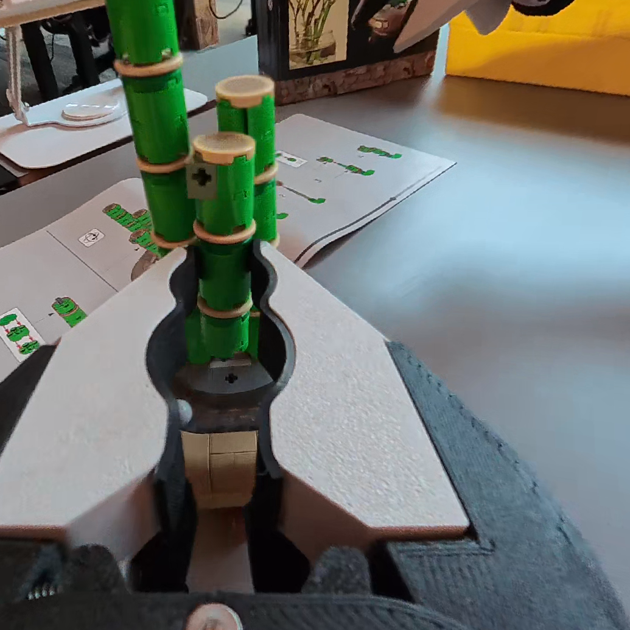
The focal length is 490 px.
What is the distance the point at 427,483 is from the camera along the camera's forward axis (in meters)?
0.074

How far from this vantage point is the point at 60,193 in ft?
1.249

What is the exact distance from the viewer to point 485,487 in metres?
0.075

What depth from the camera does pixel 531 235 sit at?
1.160 ft

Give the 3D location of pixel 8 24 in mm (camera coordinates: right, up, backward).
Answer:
(-242, 229, -335)

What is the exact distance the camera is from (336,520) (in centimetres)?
6.8

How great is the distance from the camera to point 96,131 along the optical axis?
46.7 cm

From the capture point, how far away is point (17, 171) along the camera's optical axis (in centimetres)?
40.9

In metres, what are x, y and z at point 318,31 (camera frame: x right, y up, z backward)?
(-0.003, 0.288, -0.491)

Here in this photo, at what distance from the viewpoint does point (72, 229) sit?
33.8 cm

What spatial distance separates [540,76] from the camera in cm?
54.6

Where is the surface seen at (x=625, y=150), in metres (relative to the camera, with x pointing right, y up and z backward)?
(0.242, 0.137, -0.447)
